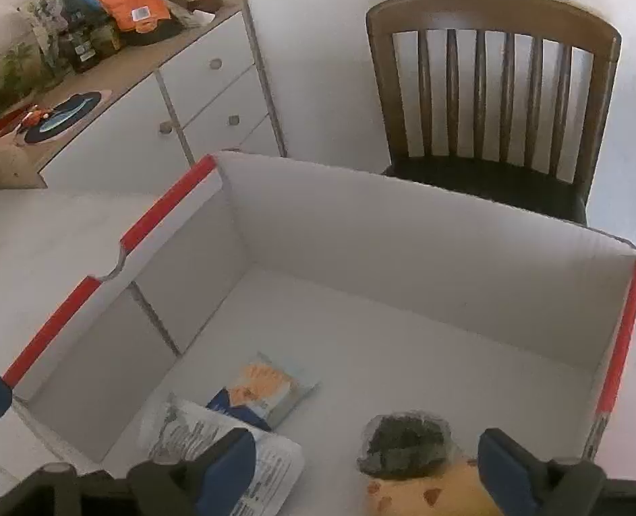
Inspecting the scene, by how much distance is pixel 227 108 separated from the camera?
3.302ft

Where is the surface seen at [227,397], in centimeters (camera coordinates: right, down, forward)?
(-5.8, 8.6, 30.4)

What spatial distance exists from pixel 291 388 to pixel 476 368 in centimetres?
11.7

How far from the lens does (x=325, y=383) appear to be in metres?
0.316

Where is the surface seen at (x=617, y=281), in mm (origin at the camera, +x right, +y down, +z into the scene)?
(149, 8, 220)

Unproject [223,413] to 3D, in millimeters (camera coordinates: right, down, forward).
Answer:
(-60, 94, 295)

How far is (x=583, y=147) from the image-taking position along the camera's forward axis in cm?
83.4

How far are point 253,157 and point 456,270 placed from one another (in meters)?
0.146

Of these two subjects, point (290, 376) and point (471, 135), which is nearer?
point (290, 376)

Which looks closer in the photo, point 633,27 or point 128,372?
point 128,372

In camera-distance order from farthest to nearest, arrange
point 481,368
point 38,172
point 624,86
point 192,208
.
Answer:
point 624,86 → point 38,172 → point 192,208 → point 481,368

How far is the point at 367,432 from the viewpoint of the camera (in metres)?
0.259

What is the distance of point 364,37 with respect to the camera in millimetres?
954

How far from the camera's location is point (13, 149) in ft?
1.948

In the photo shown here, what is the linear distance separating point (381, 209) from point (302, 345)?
11.3 cm

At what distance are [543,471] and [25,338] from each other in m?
0.459

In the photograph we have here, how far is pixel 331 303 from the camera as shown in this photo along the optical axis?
36.1 cm

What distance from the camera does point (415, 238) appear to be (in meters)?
0.289

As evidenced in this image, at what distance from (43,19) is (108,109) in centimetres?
37.3

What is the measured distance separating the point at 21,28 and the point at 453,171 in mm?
917

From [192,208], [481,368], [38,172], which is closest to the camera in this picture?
[481,368]

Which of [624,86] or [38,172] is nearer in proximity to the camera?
[38,172]

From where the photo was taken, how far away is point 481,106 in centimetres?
92.6
